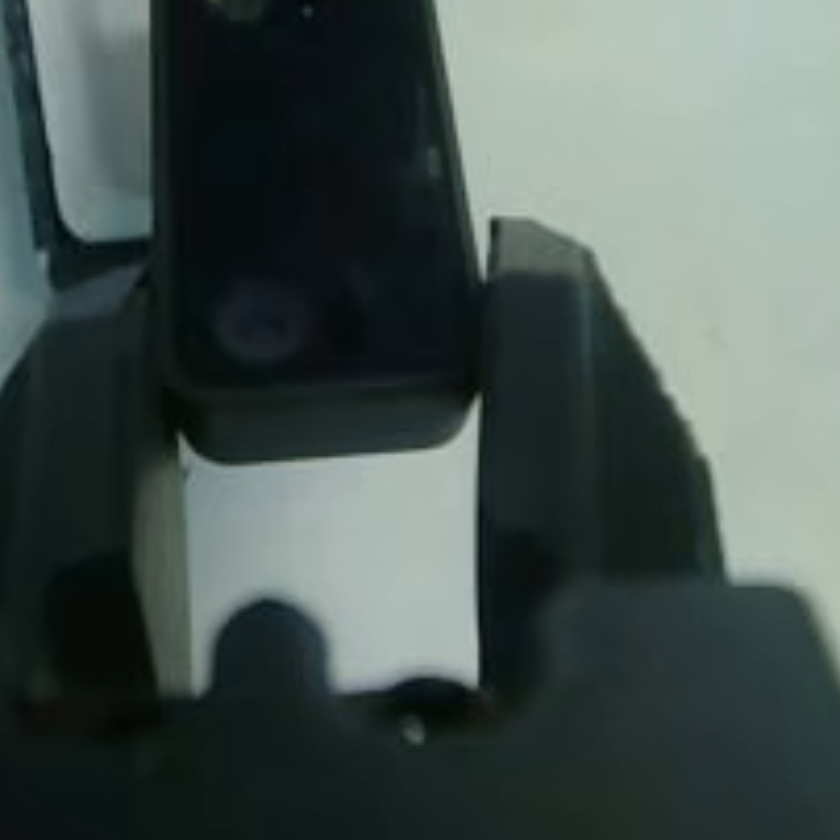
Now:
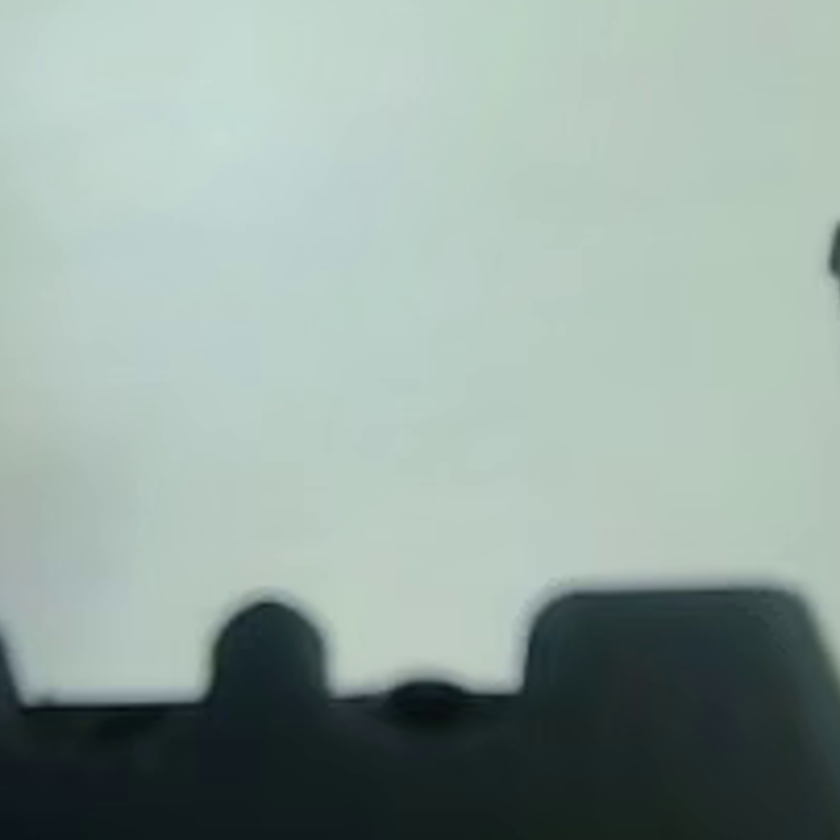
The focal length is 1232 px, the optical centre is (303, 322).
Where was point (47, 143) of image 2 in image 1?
out of view
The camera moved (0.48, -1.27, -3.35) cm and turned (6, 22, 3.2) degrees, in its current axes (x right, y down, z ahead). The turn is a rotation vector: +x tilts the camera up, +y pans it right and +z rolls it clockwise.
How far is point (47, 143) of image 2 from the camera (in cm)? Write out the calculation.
In image 1: out of view, so can't triangulate
Depth ≈ 22.4 cm
